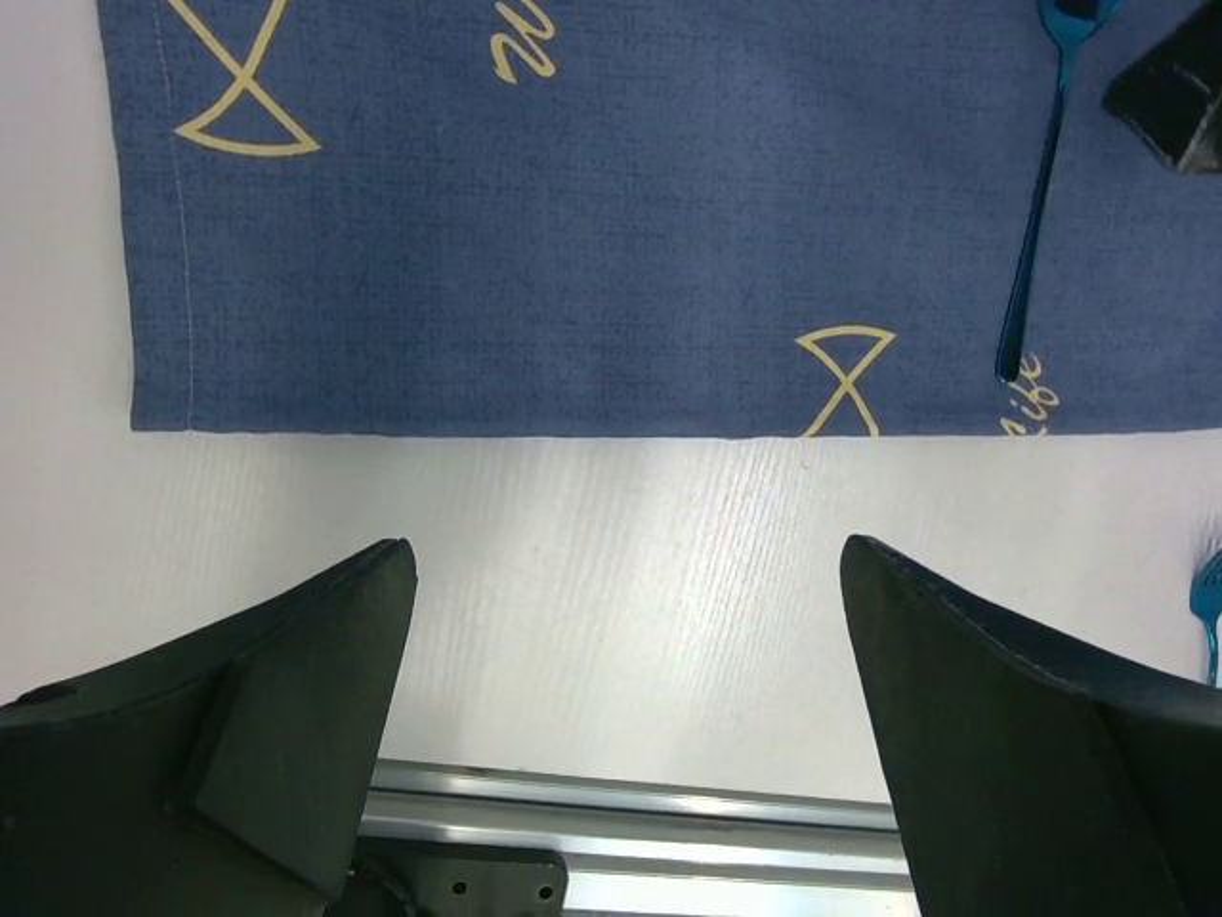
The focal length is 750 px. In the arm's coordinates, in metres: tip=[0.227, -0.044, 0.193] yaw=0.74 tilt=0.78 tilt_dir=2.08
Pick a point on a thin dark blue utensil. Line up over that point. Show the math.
Thin dark blue utensil: pixel (1075, 27)
Spot straight below the gripper: (537, 458)
Gap right in the image ≈ 0.244 m
Gap up in the image ≈ 0.192 m
Image right, in the arm's axes = (cos(yaw), sin(yaw)) = (cos(0.74), sin(0.74)) = (0.738, 0.674)
Image up, in the arm's axes = (-sin(yaw), cos(yaw)) = (-0.674, 0.738)
Move = gap right * image right + gap up * image up = 0.244 * (0.738, 0.674) + 0.192 * (-0.674, 0.738) = (0.051, 0.306) m
Target = tip + move = (0.227, -0.044) + (0.051, 0.306) = (0.278, 0.262) m
Distance to move = sqrt(0.051^2 + 0.306^2) = 0.310 m
Lined up to begin with (within 0.02 m)? 0.310 >= 0.02, so no
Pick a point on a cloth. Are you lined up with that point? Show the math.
Cloth: pixel (417, 218)
Spot straight below the gripper: (537, 458)
Gap right in the image ≈ -0.048 m
Gap up in the image ≈ 0.098 m
Image right, in the arm's axes = (cos(yaw), sin(yaw)) = (cos(0.74), sin(0.74)) = (0.738, 0.674)
Image up, in the arm's axes = (-sin(yaw), cos(yaw)) = (-0.674, 0.738)
Move = gap right * image right + gap up * image up = -0.048 * (0.738, 0.674) + 0.098 * (-0.674, 0.738) = (-0.101, 0.040) m
Target = tip + move = (0.227, -0.044) + (-0.101, 0.040) = (0.126, -0.004) m
Distance to move = sqrt((-0.101)^2 + 0.040^2) = 0.109 m
Lined up (within 0.02 m)? 0.109 >= 0.02, so no
